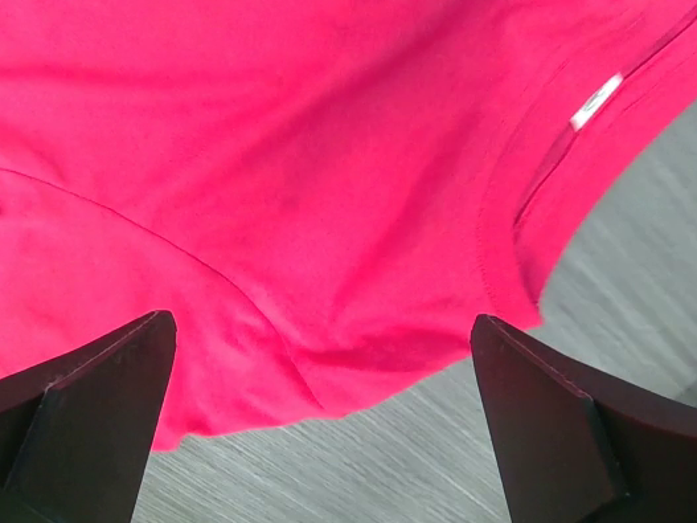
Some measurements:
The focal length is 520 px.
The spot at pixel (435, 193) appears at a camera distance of 23 centimeters.
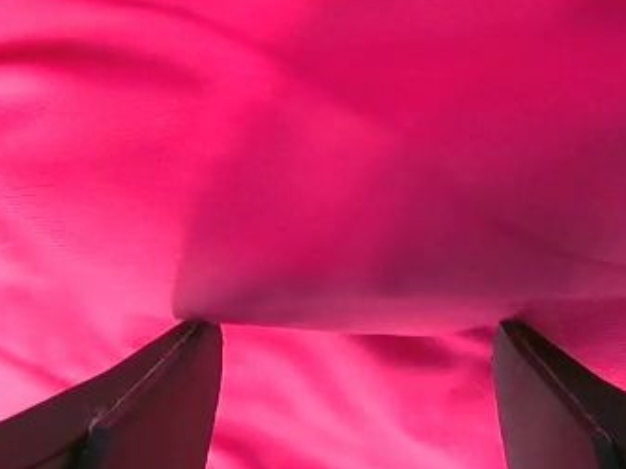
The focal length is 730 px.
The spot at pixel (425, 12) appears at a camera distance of 11 centimeters.
